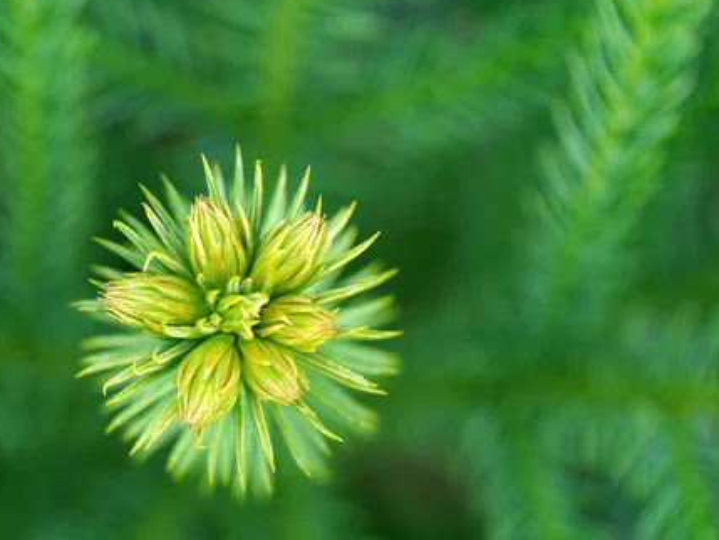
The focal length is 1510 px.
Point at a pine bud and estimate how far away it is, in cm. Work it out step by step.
Pixel: (153, 302)
Endpoints: (101, 299), (206, 304)
Size in pixels = sqrt((206 - 101)^2 + (304 - 299)^2) = 105 px
Real size: about 1.1 cm
Distance = focal length * real size / size in pixels = 1510 * 1.1 / 105 = 15.8 cm
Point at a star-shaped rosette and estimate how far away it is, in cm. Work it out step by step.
Pixel: (240, 331)
Endpoints: (237, 150), (247, 488)
Size in pixels = sqrt((247 - 237)^2 + (488 - 150)^2) = 338 px
Real size: about 3.6 cm
Distance = focal length * real size / size in pixels = 1510 * 3.6 / 338 = 16.1 cm
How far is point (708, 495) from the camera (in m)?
0.199
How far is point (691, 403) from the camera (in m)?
0.206
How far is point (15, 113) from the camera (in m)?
0.204
